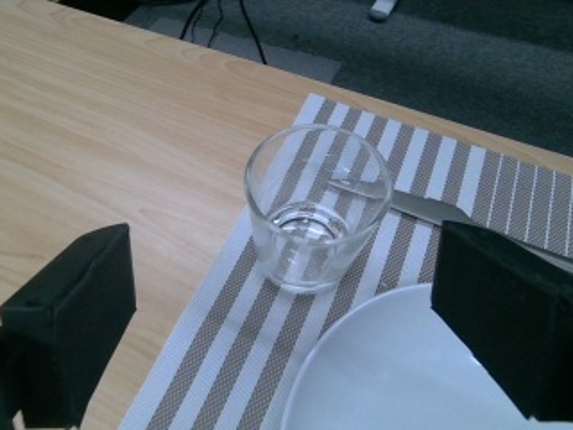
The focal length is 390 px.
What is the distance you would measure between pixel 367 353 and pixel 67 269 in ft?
0.641

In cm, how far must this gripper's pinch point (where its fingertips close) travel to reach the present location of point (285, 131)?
11.3

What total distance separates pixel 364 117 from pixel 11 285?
296 millimetres

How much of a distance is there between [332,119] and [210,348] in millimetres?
208

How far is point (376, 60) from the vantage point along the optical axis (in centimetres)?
136.8

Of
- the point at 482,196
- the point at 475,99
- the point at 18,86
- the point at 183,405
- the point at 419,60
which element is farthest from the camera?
the point at 419,60

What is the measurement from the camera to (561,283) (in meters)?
0.071

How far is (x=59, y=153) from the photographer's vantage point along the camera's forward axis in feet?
0.993

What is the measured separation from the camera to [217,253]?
266mm

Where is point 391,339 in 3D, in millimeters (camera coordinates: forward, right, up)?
(235, 61, -73)

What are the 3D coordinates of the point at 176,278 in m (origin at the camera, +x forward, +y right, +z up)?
(0.256, -0.074, -0.043)

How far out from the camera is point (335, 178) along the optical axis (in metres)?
0.241

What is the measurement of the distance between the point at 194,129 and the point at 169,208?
7.8 centimetres

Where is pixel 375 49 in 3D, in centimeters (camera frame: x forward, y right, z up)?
(139.5, 30.7, 58.2)

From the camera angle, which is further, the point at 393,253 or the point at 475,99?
the point at 475,99

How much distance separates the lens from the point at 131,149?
1.009ft

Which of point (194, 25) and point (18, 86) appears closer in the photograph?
point (18, 86)

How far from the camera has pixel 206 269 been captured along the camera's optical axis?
10.22 inches

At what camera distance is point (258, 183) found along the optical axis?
22.3cm

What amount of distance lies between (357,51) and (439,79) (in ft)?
0.962

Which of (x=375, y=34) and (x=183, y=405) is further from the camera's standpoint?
(x=375, y=34)

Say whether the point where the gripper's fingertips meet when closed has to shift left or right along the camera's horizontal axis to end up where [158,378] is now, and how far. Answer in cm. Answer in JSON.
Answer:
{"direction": "left", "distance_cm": 7.4}

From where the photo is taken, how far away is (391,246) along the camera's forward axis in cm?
27.6

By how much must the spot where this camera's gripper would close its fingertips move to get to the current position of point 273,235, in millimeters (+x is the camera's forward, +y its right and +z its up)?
(75, -5, -3)

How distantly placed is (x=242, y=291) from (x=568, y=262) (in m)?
0.213

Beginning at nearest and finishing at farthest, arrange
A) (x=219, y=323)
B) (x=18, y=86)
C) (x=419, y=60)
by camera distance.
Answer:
(x=219, y=323) < (x=18, y=86) < (x=419, y=60)

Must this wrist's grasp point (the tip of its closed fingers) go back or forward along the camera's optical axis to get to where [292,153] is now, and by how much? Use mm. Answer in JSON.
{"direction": "forward", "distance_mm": 113}
